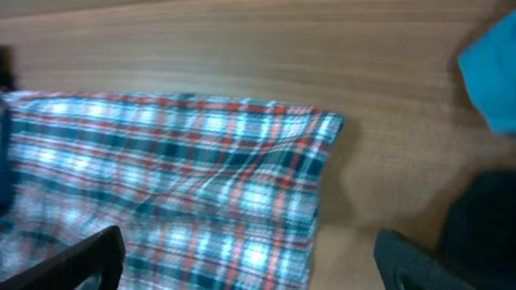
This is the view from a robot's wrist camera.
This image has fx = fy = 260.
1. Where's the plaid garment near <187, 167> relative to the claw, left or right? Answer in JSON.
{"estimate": "left"}
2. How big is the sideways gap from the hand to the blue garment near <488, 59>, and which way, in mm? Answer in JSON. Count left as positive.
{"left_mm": -172}
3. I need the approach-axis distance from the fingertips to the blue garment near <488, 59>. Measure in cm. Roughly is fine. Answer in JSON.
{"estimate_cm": 13}
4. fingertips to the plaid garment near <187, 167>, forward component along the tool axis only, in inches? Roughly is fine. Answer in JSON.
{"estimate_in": 7}
